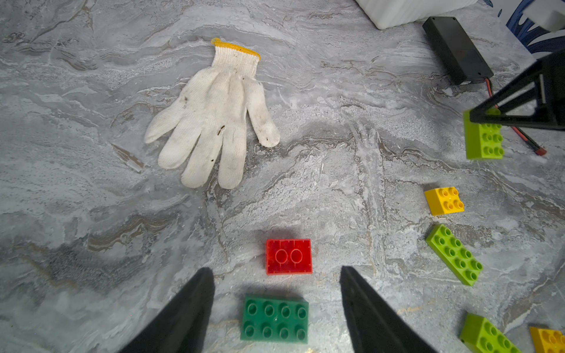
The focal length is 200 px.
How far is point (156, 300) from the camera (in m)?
0.194
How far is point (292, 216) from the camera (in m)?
0.242
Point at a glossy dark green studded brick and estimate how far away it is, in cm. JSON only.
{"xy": [275, 319], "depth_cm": 18.9}
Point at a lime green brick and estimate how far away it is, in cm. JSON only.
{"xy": [458, 258], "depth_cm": 24.4}
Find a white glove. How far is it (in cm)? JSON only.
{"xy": [222, 92], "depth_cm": 27.4}
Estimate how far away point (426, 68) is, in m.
0.371
